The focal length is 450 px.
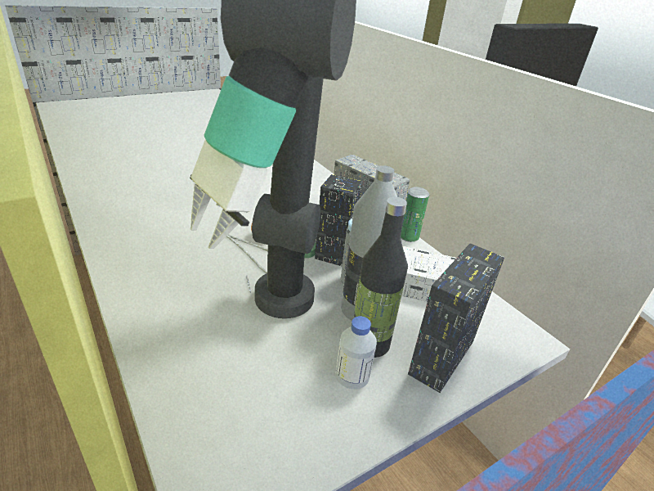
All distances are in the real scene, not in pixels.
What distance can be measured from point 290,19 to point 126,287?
716mm

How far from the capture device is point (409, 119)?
4.722 ft

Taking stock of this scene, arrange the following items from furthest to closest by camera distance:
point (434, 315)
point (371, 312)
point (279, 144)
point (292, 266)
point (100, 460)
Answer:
1. point (292, 266)
2. point (371, 312)
3. point (434, 315)
4. point (279, 144)
5. point (100, 460)

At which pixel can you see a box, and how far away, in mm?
[454,315], 675 mm

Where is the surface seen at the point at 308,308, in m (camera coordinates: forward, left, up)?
(0.896, 0.037, -0.125)

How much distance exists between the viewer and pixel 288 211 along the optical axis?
778 millimetres

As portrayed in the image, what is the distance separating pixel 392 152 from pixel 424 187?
18.5cm

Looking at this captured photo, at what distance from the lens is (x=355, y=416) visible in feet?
2.329

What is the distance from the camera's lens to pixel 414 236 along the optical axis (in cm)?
113.5

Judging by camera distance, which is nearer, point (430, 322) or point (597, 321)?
point (430, 322)

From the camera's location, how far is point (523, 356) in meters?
0.848

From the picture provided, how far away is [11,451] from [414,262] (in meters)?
1.354

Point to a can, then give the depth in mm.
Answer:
(414, 213), 1099 mm

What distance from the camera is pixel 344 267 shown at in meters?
0.951

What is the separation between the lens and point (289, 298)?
0.879 m

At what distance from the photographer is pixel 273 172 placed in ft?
2.523

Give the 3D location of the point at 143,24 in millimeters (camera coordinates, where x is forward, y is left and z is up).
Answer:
(1837, 752, 906)

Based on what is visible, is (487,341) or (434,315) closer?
(434,315)

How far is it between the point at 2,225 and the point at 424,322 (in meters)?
0.606
